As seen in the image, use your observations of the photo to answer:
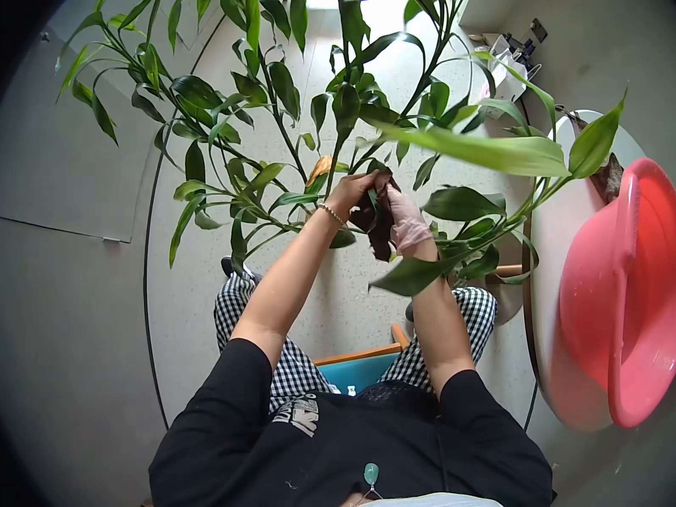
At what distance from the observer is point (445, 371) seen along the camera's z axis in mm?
322

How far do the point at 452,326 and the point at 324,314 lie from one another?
2.375 feet

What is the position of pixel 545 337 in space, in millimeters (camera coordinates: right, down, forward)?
(271, 111, 248)

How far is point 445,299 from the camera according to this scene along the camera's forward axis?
0.362 metres

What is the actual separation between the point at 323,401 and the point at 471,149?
32.7 centimetres

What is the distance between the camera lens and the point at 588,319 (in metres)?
0.184

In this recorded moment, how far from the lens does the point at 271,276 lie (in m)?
0.341

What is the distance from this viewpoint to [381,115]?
0.414 meters

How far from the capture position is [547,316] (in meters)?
0.249

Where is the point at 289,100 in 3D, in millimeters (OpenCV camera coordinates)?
(-116, -336, 495)

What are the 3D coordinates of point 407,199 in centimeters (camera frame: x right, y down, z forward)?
(11.5, -9.1, 41.5)

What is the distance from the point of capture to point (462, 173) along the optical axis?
1.029 meters

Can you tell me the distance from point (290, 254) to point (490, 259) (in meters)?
0.276

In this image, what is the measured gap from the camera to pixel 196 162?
430mm

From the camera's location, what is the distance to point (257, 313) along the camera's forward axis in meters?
0.317
